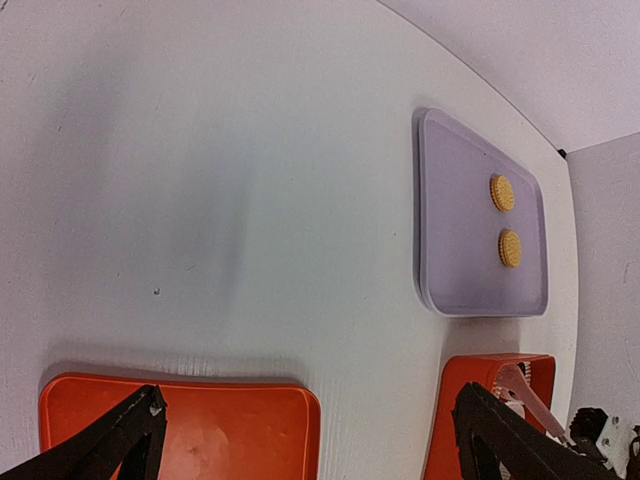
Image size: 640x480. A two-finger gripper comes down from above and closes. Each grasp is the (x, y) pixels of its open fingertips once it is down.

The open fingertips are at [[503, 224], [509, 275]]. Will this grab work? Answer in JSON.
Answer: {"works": true}

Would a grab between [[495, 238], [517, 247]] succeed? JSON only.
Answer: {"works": true}

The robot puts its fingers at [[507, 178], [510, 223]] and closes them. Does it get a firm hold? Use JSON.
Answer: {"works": false, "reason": "slips"}

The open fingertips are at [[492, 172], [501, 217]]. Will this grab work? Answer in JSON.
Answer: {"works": true}

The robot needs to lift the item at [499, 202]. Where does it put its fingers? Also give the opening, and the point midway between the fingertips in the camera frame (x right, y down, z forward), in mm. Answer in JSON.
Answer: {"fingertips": [[492, 170], [505, 219]], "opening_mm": 67, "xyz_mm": [250, -52, 401]}

